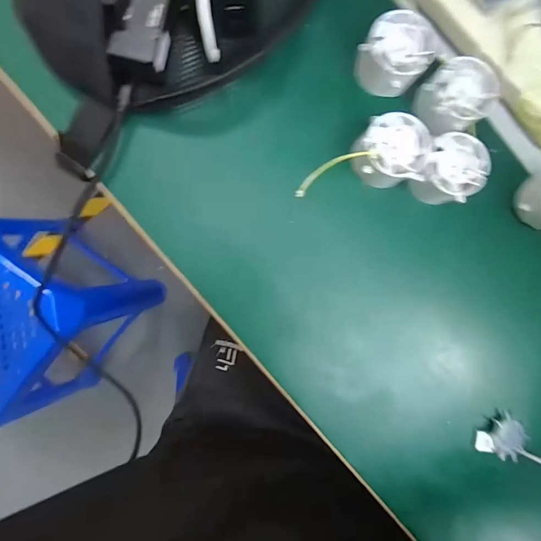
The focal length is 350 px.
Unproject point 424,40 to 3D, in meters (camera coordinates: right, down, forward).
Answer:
(0.119, -0.178, 0.268)

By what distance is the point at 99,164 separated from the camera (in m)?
0.273

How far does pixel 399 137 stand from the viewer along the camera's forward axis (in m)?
0.270

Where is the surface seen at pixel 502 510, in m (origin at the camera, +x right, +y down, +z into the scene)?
(0.217, 0.224, 0.323)

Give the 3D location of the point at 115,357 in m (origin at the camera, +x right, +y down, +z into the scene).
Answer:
(-0.439, 0.246, 0.976)

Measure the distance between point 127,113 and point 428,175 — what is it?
0.240m

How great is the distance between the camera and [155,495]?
0.358 m

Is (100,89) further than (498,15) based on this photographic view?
No

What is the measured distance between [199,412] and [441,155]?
37.9cm

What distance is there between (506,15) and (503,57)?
0.111 feet

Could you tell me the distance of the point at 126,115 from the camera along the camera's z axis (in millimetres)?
269

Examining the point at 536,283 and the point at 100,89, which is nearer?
the point at 100,89

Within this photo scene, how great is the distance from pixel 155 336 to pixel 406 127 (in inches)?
37.03

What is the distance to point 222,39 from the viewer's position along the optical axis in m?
0.281

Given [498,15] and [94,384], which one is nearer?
[498,15]

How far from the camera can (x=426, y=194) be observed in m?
0.297

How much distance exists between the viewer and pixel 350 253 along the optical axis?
38.4 centimetres

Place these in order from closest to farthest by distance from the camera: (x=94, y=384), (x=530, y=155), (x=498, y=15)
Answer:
(x=498, y=15), (x=530, y=155), (x=94, y=384)

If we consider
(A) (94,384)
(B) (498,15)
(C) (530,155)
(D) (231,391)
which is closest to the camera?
(B) (498,15)

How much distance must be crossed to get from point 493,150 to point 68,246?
0.898 m

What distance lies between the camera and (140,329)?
1015 mm

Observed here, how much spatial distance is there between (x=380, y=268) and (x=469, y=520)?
0.815 ft

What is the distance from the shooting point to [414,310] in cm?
39.3
